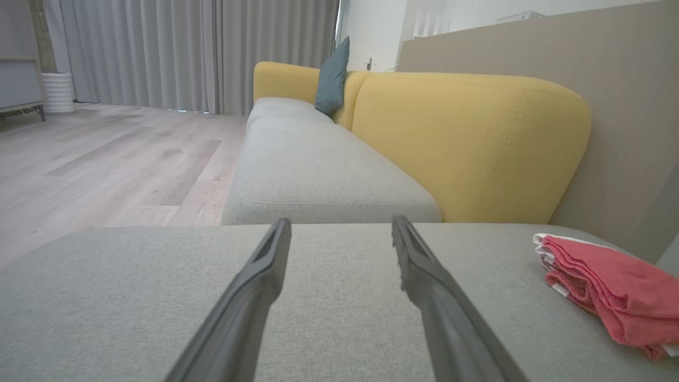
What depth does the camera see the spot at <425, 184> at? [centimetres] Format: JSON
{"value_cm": 84.1}
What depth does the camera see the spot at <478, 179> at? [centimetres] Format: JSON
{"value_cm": 65.3}
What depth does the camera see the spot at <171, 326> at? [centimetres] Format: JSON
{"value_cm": 22.9}
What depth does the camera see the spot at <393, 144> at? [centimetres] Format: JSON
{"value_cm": 106.3}
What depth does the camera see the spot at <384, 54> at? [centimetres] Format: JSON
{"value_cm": 191.1}
